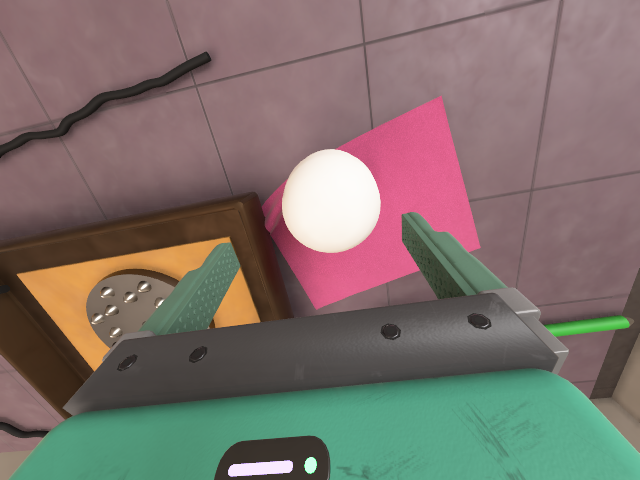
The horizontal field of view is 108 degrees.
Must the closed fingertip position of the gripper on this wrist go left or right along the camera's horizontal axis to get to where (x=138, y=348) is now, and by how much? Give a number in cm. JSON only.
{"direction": "left", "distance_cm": 5.0}

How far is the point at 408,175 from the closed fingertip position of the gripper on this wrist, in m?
0.24

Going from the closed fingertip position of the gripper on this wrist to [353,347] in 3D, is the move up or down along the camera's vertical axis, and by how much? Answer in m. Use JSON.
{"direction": "down", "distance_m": 0.025}

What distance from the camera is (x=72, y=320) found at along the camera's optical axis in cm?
44.4

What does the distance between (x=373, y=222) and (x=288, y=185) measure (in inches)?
3.45

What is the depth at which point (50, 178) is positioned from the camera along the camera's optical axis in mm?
356

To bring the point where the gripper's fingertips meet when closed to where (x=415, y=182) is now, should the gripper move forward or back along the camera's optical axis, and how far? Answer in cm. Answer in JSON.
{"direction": "forward", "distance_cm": 18.6}

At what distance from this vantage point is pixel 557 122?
0.30 metres

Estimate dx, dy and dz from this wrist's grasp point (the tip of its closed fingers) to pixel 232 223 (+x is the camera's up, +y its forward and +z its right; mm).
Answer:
(27, 209, -134)

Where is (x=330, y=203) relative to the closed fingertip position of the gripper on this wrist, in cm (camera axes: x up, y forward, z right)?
(3.2, 4.6, 1.2)

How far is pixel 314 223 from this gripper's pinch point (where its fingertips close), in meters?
0.06

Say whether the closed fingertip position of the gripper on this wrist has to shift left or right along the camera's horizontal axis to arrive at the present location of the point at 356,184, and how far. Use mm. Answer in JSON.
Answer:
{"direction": "right", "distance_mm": 34}

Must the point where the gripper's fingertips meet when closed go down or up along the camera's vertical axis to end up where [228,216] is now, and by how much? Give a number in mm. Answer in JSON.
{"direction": "up", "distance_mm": 37}

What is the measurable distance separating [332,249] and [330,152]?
0.311ft

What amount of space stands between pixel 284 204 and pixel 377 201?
88 mm

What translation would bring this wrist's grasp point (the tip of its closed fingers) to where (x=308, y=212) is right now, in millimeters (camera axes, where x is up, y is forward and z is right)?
(25, 51, -7)

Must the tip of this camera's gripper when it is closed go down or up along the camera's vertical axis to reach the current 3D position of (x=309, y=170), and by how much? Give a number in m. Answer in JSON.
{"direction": "up", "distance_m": 0.062}

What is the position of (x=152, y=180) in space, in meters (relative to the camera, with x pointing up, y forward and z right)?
(0.091, 0.352, -0.255)

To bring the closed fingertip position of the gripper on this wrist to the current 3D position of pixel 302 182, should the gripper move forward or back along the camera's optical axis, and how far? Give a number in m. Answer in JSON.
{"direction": "forward", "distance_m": 0.049}

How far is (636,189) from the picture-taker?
0.33 m
